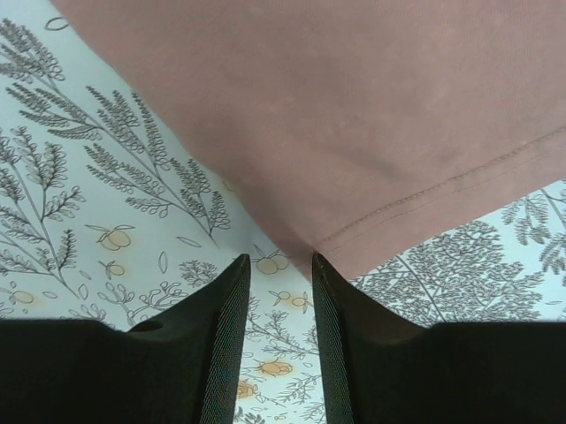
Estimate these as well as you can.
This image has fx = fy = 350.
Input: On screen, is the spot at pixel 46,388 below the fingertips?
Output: Yes.
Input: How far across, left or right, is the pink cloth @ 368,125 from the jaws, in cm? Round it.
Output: 3 centimeters right.
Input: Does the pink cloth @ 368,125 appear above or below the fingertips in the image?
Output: Above.
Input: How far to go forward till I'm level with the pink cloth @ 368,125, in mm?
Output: 19 millimeters.
